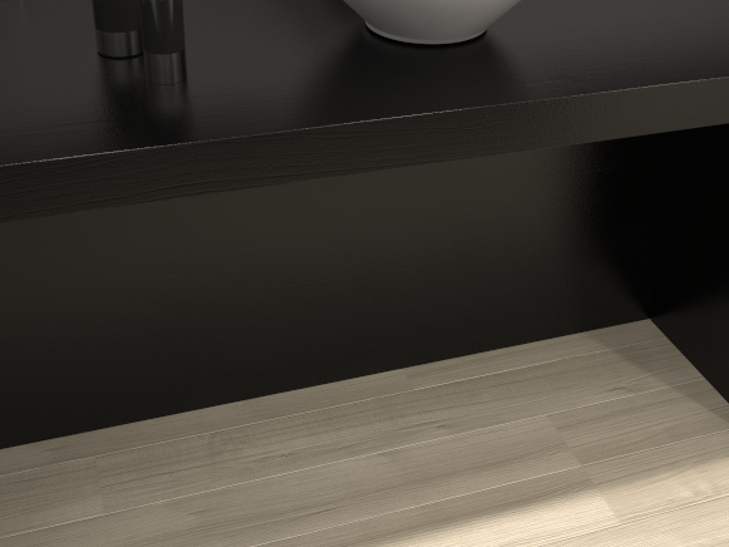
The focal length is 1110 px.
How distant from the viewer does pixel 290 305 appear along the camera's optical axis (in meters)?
2.29

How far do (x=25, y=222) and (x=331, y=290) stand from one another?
621 millimetres

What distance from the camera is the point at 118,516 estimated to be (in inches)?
82.8

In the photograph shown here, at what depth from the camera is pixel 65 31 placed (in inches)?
72.3

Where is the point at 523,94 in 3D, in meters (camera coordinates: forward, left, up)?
(1.65, -0.24, 0.27)

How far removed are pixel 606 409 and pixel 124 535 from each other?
3.28ft

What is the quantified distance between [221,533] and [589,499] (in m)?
0.69

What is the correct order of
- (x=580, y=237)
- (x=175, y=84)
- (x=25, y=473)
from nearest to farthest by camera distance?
1. (x=175, y=84)
2. (x=25, y=473)
3. (x=580, y=237)

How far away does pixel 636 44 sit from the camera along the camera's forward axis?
184 centimetres

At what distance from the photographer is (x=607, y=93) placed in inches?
65.8

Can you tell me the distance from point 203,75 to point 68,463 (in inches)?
35.6

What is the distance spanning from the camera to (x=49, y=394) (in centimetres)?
222

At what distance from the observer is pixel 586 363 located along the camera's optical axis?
2492mm

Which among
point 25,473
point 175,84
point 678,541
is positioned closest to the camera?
point 175,84

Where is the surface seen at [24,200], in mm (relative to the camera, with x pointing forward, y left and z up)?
(1471, 442, 97)

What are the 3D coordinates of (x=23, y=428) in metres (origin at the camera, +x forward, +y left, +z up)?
(2.24, 0.66, -0.30)

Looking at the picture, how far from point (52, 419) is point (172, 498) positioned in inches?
12.1

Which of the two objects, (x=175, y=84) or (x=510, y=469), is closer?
(x=175, y=84)

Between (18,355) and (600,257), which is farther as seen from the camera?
(600,257)

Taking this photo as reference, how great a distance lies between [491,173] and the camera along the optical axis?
7.44ft

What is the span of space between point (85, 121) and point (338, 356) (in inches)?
38.8

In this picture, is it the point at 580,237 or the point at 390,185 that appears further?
the point at 580,237

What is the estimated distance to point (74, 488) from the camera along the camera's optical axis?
216cm
